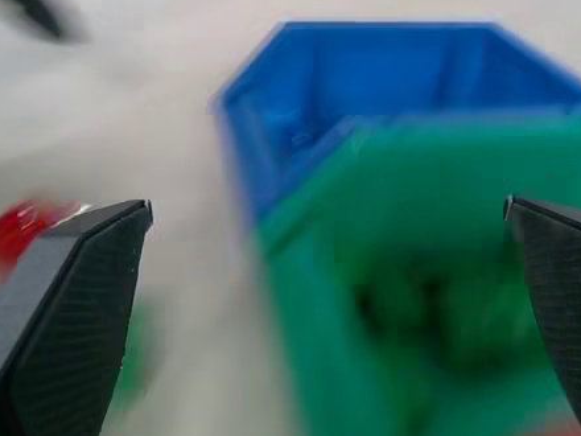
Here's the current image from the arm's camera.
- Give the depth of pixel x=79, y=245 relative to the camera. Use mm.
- Somewhere near 75 millimeters.
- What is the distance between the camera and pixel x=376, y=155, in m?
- Looks like 0.194 meters.
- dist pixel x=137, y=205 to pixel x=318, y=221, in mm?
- It comes to 114 millimeters.
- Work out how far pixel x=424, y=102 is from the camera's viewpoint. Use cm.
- Close to 33.1 centimeters.
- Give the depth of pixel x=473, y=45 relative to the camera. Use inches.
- Close to 12.3 inches.
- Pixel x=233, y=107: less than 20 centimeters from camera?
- No
